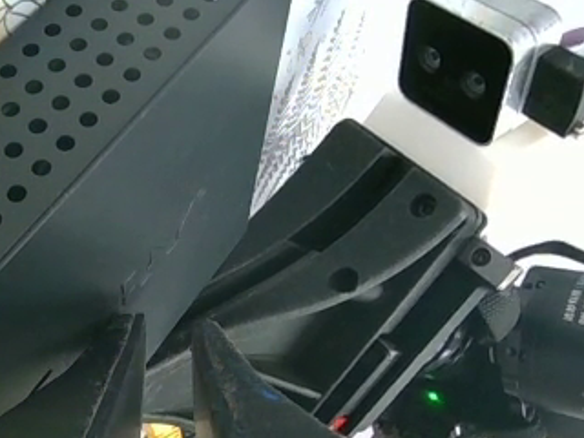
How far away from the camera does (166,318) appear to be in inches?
6.83

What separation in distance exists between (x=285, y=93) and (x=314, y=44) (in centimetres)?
2.1

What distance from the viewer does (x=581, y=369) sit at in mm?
276

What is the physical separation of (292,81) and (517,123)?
7.7 centimetres

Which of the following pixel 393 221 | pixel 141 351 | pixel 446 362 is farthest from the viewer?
pixel 446 362

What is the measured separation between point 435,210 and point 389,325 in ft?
0.126

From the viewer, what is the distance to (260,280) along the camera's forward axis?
0.218 meters

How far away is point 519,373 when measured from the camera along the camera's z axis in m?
0.290

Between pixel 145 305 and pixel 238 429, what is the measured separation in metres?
0.072

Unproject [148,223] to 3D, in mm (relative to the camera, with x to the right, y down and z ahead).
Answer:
(-26, 1, 129)

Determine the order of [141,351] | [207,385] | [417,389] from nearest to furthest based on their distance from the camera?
1. [207,385]
2. [141,351]
3. [417,389]

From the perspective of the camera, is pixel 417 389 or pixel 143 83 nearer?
pixel 143 83

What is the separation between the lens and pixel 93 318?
0.128 m

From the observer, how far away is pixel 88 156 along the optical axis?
99 mm

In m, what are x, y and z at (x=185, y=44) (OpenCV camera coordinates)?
(-0.017, -0.027, 0.112)

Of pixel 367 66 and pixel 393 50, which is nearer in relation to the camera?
pixel 367 66

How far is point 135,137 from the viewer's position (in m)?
0.106

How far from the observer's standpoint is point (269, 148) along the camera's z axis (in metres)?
0.288

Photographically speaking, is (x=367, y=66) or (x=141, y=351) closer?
(x=141, y=351)

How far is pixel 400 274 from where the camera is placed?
22.7 centimetres

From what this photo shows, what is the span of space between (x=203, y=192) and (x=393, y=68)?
1.122 feet

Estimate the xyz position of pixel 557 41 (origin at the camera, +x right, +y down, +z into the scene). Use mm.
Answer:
(78, -53, 231)

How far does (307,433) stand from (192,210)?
72mm
